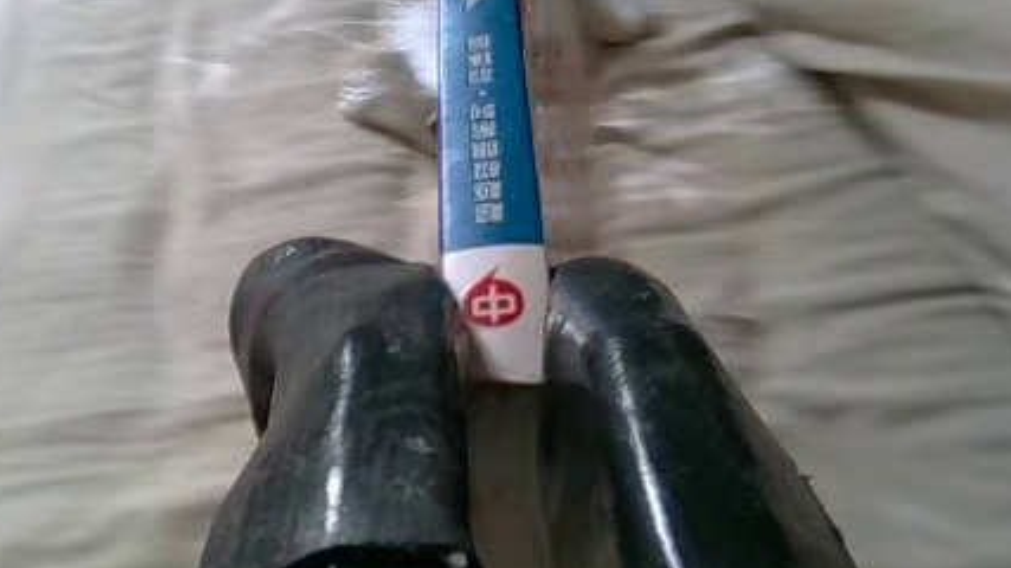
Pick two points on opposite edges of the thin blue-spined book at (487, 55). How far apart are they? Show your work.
Physical size ~ 1.2 cm
Opposite edges: (440, 55), (540, 55)
Size in the image = 540 - 440 = 100 px
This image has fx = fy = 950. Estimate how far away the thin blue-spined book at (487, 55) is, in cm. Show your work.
Depth = focal length * physical size / size in the image = 950 * 1.2 / 100 = 11.4 cm
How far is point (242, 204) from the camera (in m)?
0.542
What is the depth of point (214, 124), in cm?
59.0
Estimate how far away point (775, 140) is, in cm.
51.2
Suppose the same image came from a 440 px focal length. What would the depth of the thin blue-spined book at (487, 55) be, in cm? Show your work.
Depth = focal length * physical size / size in the image = 440 * 1.2 / 100 = 5.3 cm
